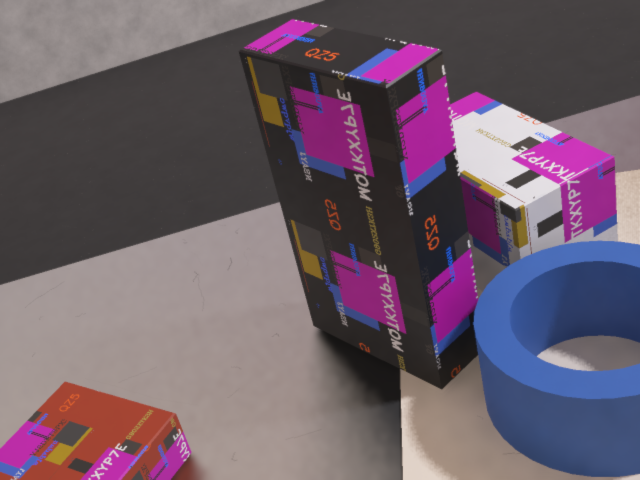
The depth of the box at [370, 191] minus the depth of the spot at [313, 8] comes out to -2635 millimeters.
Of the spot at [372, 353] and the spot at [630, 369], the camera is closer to the spot at [630, 369].
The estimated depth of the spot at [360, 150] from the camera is 432 millimeters.
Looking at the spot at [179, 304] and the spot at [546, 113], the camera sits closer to the spot at [179, 304].
